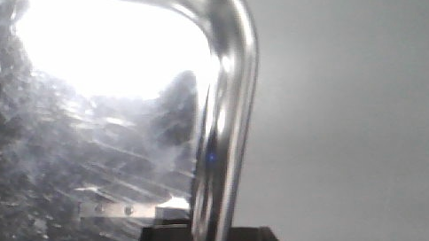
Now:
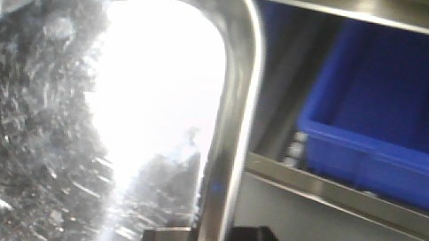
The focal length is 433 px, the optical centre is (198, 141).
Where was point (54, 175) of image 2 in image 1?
[34, 183]
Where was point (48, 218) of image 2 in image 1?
[31, 226]
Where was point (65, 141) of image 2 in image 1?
[43, 147]
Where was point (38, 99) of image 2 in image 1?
[10, 105]
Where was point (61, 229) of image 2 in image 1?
[46, 237]
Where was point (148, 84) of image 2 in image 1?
[130, 87]
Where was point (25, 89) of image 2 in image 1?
out of view
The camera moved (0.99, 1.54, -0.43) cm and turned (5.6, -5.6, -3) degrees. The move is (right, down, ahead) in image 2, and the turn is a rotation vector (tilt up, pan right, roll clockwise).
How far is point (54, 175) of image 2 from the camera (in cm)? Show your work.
Same point in image 1: (34, 183)
Lens distortion: small
Corrected for the turn = (34, 183) rotated by (-5.6, 5.6, 3) degrees = (76, 217)
Disparity in y = 217 − 175 = 42 px
Pixels from centre = 217 − 141 = 76 px
Depth = (focal length × move down − pixels from centre × move ahead) / disparity = (433 × 1.54 − 76 × (-0.43)) / 42 = (666.82 − (-32.68)) / 42 = 699.5 / 42 = 16.7 cm
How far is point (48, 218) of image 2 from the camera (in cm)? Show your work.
Same point in image 1: (31, 226)
Lens distortion: small
Corrected for the turn = (31, 226) rotated by (-5.6, 5.6, 3) degrees = (70, 260)
Disparity in y = 260 − 218 = 42 px
Pixels from centre = 260 − 141 = 119 px
Depth = (focal length × move down − pixels from centre × move ahead) / disparity = (433 × 1.54 − 119 × (-0.43)) / 42 = (666.82 − (-51.17)) / 42 = 717.99 / 42 = 17.1 cm
